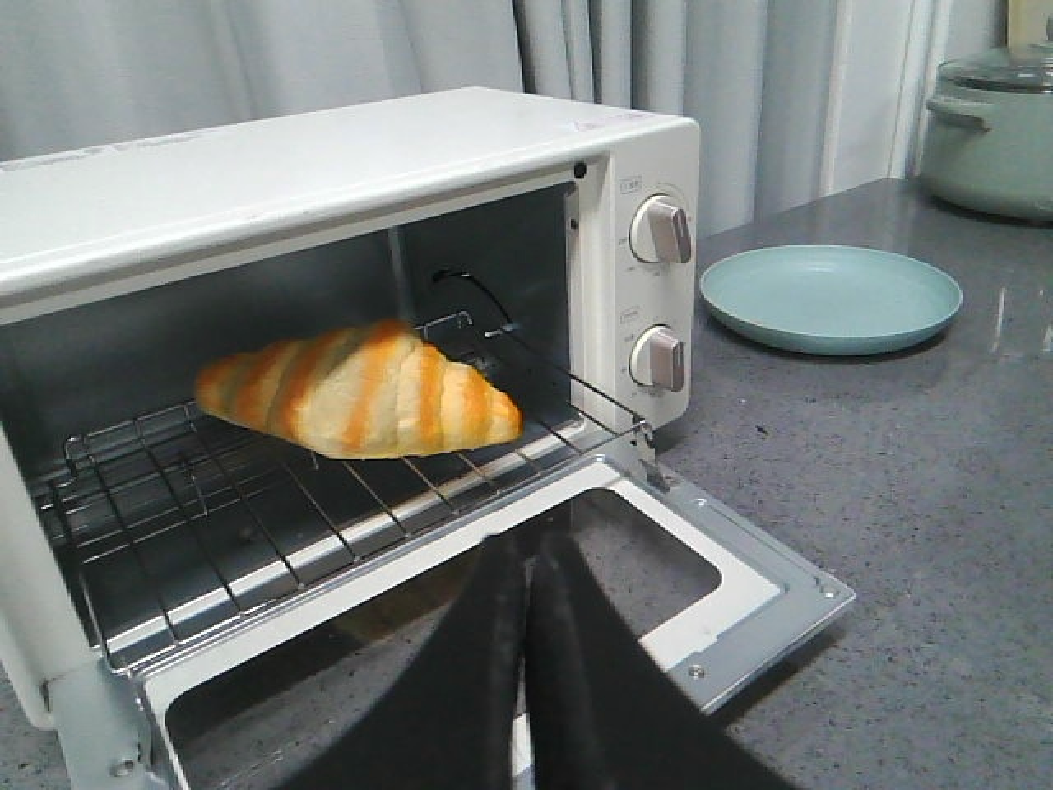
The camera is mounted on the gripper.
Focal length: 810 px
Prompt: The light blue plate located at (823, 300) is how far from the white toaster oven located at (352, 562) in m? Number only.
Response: 0.469

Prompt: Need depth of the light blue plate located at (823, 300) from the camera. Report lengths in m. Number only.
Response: 0.686

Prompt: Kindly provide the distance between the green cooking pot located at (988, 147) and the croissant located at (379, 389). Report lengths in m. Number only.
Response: 0.716

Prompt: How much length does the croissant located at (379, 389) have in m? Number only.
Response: 0.146

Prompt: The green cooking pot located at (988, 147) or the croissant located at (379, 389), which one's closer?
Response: croissant

